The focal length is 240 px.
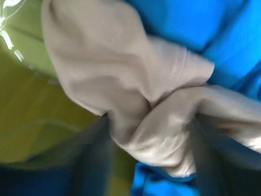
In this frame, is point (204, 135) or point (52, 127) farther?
point (52, 127)

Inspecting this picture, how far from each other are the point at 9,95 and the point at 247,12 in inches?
6.84

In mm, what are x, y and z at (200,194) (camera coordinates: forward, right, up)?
(106, 32, -43)

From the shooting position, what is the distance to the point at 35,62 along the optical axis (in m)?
0.214

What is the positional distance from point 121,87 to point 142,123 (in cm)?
2.3

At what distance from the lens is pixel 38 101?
0.202 metres

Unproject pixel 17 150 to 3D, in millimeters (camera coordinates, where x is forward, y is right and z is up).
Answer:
(169, -76, -35)

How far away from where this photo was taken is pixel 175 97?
12.3 cm

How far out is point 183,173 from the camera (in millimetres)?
149

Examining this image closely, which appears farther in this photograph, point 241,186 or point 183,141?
point 183,141

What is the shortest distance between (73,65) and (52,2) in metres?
0.043

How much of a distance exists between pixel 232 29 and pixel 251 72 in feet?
0.105

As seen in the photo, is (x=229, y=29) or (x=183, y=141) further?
(x=183, y=141)

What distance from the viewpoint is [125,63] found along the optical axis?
124 millimetres

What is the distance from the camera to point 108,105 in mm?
134

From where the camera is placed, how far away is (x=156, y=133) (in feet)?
0.417

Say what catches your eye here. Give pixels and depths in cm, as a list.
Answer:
- tan-beige t-shirt (108,51): 12.6 cm

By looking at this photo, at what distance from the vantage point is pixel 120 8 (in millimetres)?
124
